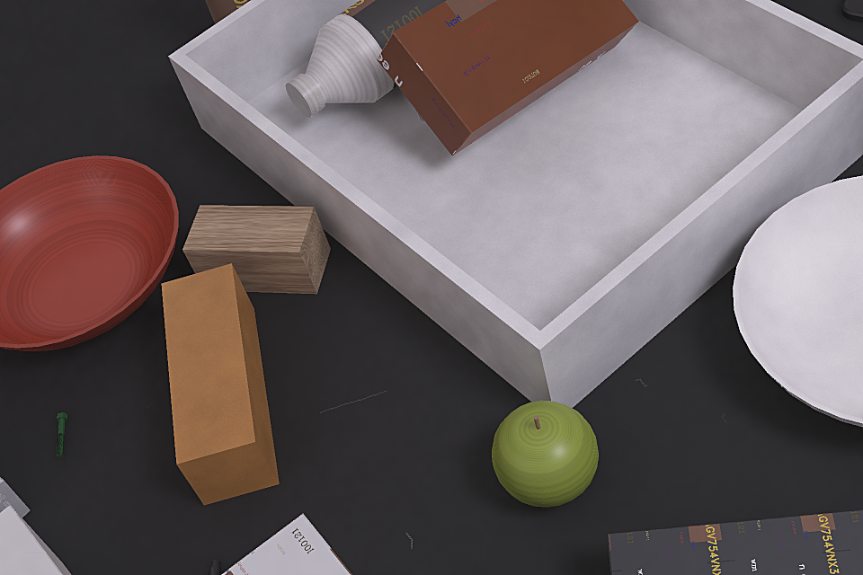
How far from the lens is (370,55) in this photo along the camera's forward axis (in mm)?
947

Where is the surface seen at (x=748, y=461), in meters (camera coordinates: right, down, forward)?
(0.181, 0.099, 0.748)

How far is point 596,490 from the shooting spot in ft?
2.478

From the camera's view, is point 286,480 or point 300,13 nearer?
point 286,480

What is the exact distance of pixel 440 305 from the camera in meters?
0.824

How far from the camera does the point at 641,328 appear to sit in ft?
2.616

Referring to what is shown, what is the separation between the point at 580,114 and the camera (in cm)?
94.4

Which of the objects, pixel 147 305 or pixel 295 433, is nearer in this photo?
pixel 295 433

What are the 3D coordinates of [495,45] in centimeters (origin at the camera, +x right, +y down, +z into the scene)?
(4.4, -16.6, 89.8)

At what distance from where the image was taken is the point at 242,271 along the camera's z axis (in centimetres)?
88.6

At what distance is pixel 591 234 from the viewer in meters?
0.871

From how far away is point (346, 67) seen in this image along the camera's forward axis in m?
0.948

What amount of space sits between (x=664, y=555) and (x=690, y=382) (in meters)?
0.145

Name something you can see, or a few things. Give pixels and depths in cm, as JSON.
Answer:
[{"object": "bottle", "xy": [353, 55], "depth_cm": 94.5}, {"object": "bowl", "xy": [81, 249], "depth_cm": 95.7}]

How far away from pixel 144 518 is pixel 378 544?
152 millimetres

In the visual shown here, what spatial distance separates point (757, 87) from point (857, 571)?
15.61 inches

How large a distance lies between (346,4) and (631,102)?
0.250 meters

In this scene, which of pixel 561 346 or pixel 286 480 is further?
pixel 286 480
